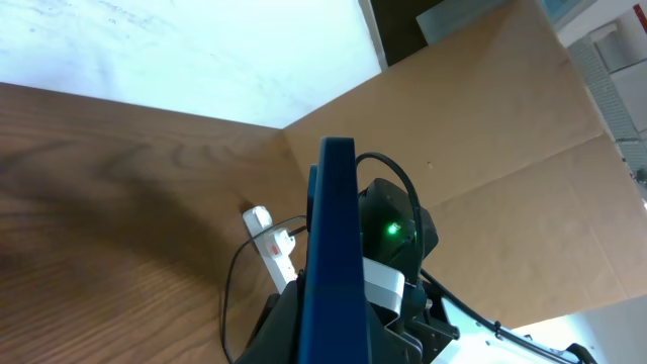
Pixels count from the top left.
* **the point at (536, 213) observed depth:** 0.846 m
* **farther from lens, the plain brown cardboard sheet @ (486, 131) or the brown wooden table @ (101, 203):** the plain brown cardboard sheet
* **straight-line distance the plain brown cardboard sheet @ (486, 131) to the brown wooden table @ (101, 203):** 0.857 m
* **the point at (226, 145) or the point at (164, 210) farther away:** the point at (226, 145)
* **estimated depth of the point at (265, 71):** 0.600 m
